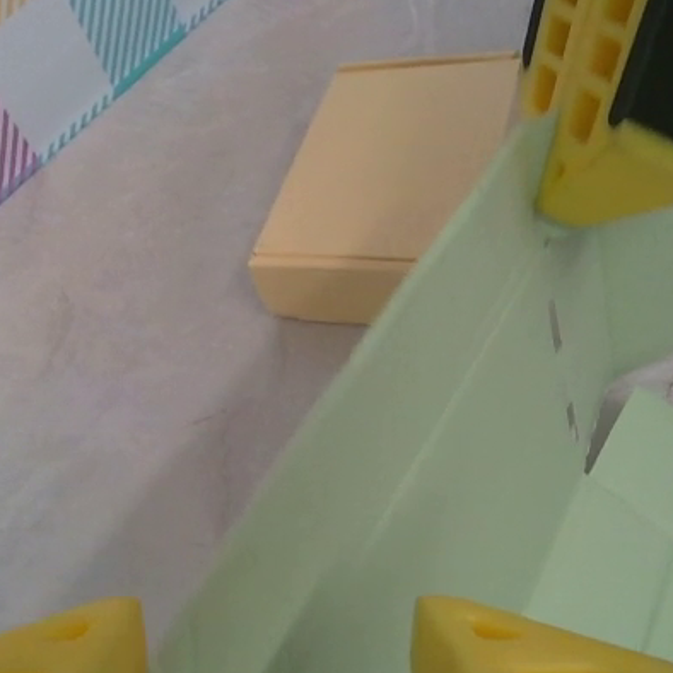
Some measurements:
Relative to my gripper, is the flat tan box at (402, 173) on the left or the right?
Right.

End effector frame, image vertical: up or down toward the flat tan box at (402, 173)?
Up.

how far forward along the gripper's pointing direction is the flat tan box at (402, 173) relative to the finger tips
25.6 cm.

